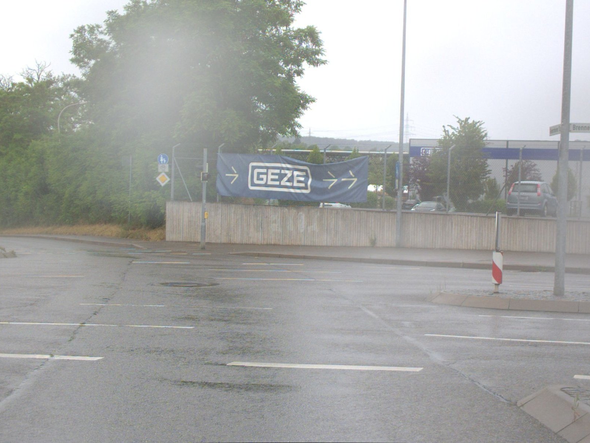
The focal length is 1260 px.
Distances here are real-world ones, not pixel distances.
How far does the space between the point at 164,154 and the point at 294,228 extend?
12.0 metres

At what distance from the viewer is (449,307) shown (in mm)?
19042

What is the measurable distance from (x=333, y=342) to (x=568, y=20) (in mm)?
8402

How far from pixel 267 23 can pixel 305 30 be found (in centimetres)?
279

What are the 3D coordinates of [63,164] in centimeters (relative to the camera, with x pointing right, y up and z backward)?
(-1400, 344, -7657)

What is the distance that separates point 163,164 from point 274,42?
7.24 metres

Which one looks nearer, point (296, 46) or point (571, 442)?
point (571, 442)

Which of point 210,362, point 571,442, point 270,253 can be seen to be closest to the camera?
point 571,442

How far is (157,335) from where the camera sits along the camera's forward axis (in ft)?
48.4

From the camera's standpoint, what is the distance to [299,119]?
49.6 meters

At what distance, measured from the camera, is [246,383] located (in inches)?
427

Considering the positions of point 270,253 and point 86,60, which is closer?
point 270,253

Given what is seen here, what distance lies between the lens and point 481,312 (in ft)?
66.2

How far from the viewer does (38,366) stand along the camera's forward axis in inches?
464

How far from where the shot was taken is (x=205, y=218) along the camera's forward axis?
151 feet

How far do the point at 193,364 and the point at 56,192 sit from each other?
6920 centimetres

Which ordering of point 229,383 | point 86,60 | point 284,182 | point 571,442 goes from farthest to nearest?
1. point 86,60
2. point 284,182
3. point 229,383
4. point 571,442

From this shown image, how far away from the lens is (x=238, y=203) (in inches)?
1765

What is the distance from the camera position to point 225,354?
12.8m

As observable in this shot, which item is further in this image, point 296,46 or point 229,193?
point 296,46

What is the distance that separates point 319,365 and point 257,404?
257 centimetres

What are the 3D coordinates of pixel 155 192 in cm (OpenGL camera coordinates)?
(-589, 123, -5314)

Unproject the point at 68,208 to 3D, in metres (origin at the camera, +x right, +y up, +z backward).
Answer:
(-13.25, 0.75, -73.71)
